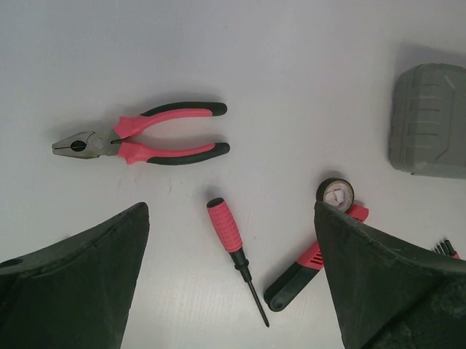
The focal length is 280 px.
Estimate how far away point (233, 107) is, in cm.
29.6
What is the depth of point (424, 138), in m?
0.30
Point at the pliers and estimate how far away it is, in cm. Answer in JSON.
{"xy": [89, 145], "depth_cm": 25.1}
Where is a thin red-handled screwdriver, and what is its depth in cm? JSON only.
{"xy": [223, 223], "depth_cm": 28.2}
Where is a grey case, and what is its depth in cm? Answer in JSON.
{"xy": [427, 134], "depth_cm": 30.2}
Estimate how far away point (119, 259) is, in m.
0.11
